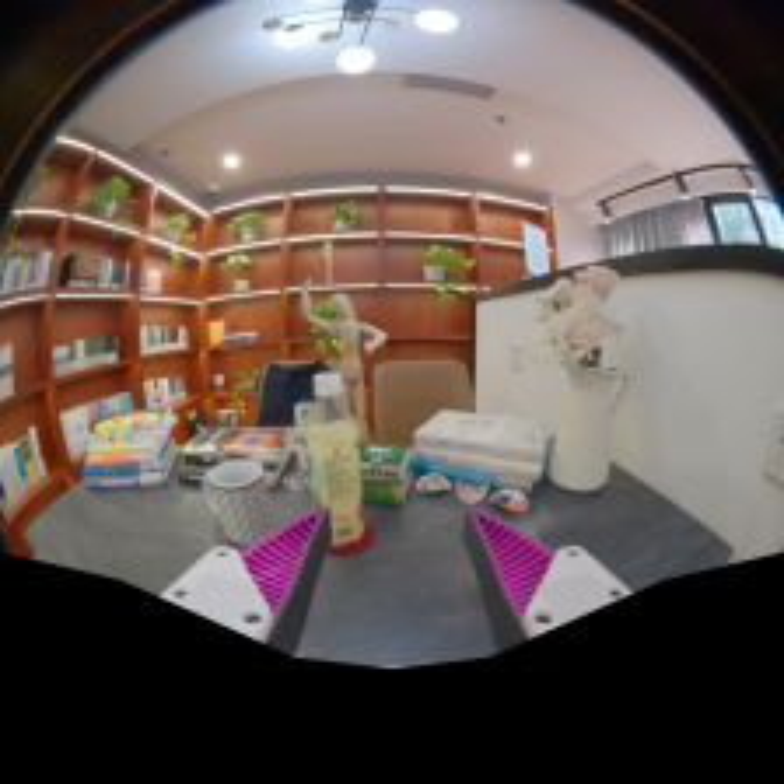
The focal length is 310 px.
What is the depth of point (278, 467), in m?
0.526
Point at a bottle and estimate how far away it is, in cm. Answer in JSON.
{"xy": [330, 432], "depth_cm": 32.7}
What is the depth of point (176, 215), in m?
1.716
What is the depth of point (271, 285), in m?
2.298
